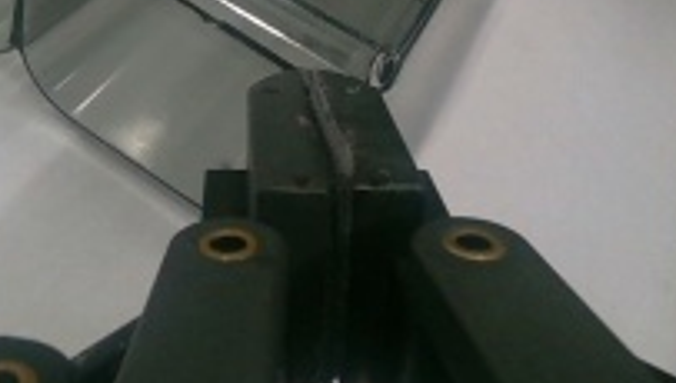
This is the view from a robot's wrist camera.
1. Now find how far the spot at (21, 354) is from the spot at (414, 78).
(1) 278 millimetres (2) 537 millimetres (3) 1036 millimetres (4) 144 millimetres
4
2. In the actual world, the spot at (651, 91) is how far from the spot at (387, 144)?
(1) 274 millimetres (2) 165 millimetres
2
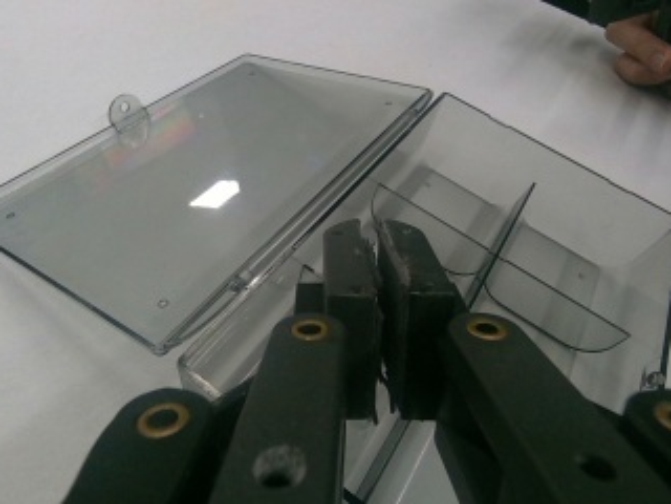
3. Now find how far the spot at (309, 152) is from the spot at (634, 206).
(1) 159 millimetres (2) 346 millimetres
1
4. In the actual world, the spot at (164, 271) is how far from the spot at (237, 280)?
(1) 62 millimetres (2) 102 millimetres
1
